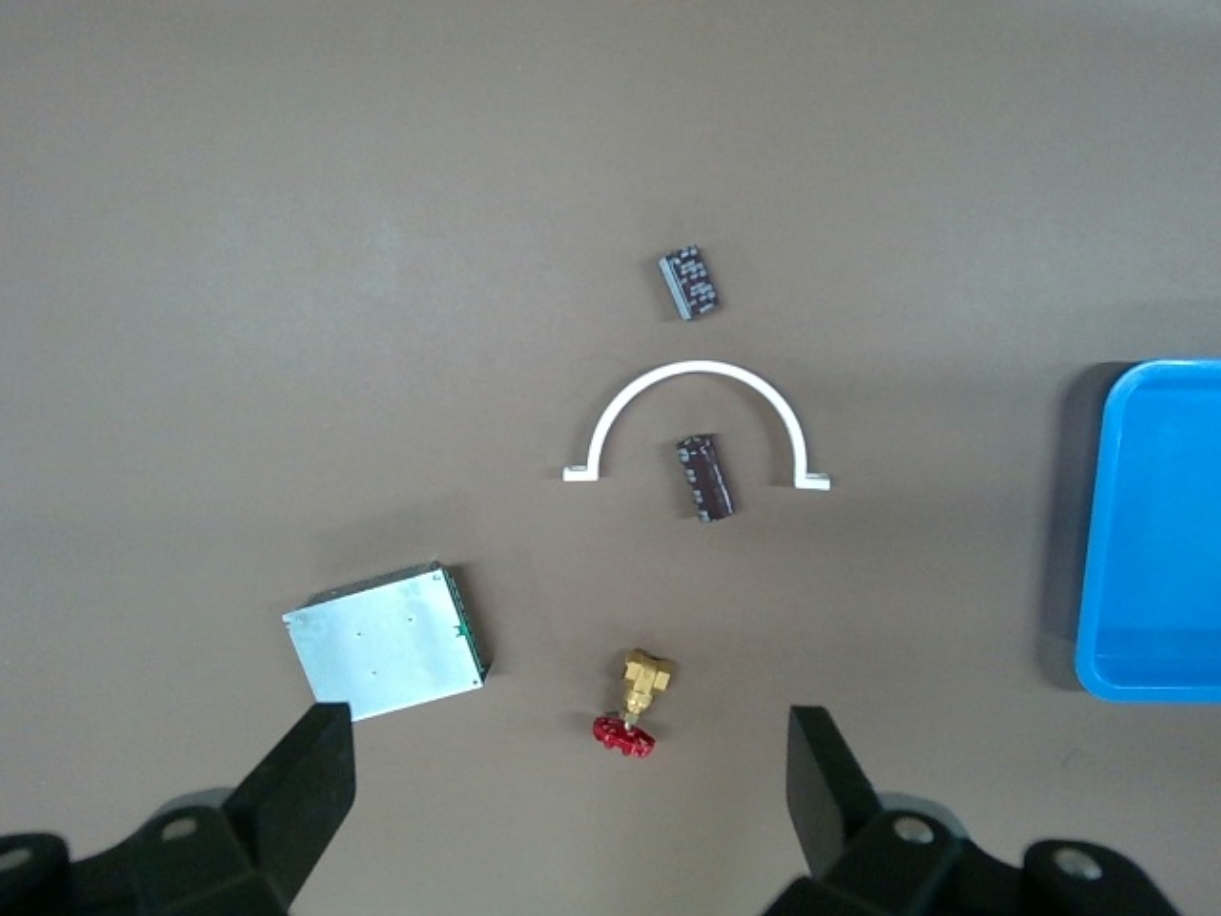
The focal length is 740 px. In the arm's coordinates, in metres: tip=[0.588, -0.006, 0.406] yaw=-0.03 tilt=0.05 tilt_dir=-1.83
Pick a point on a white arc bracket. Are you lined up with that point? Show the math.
White arc bracket: at (579, 472)
Spot straight below the gripper: (610, 472)
Gap right in the image ~ -0.022 m
Gap up in the image ~ 0.005 m
Image right, in the arm's axes = (cos(yaw), sin(yaw)) = (cos(-0.03), sin(-0.03)) = (1.000, -0.030)
Image up, in the arm's axes = (-sin(yaw), cos(yaw)) = (0.030, 1.000)
Move = gap right * image right + gap up * image up = -0.022 * (1.000, -0.030) + 0.005 * (0.030, 1.000) = (-0.022, 0.006) m
Target = tip + move = (0.588, -0.006) + (-0.022, 0.006) = (0.566, 0.000) m
Distance to move = sqrt((-0.022)**2 + 0.006**2) = 0.023 m
Lined up (within 0.02 m)? 0.023 >= 0.02, so no
